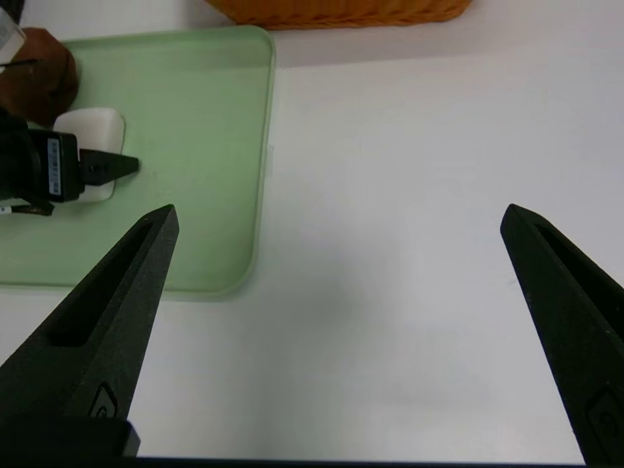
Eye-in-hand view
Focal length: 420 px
> Is the camera closer to the spot at (286, 359) than to the spot at (161, 86)?
(A) No
(B) Yes
B
> How far is the spot at (532, 337) from where the picture was taken?
(A) 12 inches
(B) 7 inches
(C) 34 inches
(D) 20 inches
A
> From the spot at (65, 137), how far is the spot at (524, 74)?
(A) 21 inches
(B) 7 inches
(C) 10 inches
(D) 15 inches
D
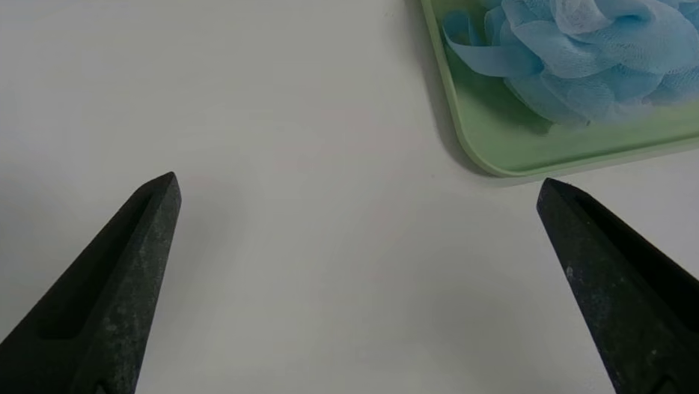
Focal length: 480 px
> Is the camera closer to the spot at (679, 320) than to the spot at (354, 300)?
(A) Yes
(B) No
A
> How far is the spot at (279, 243) from where the picture was taken?
(A) 20 inches
(B) 10 inches
B
> From the spot at (602, 92), how far is the spot at (679, 320)?
(A) 13 inches
(B) 8 inches
B
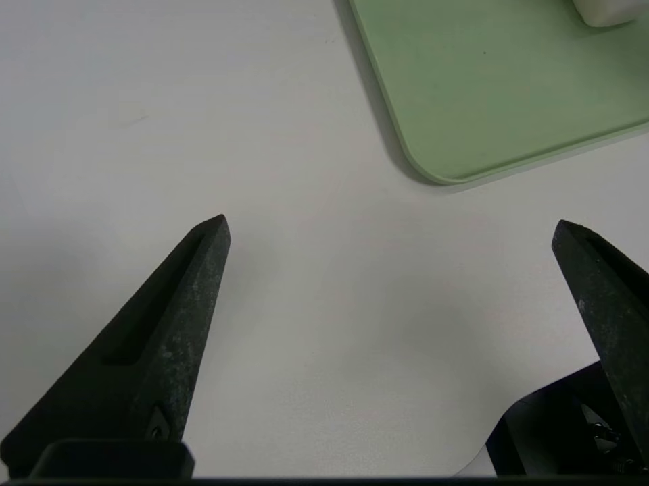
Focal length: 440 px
> How far is the spot at (270, 185) from where the picture was taken?
(A) 18 inches
(B) 31 inches
(C) 10 inches
C
> From the spot at (106, 308), how far is the spot at (318, 206)?
(A) 3 inches
(B) 2 inches
(C) 5 inches
(D) 9 inches
C
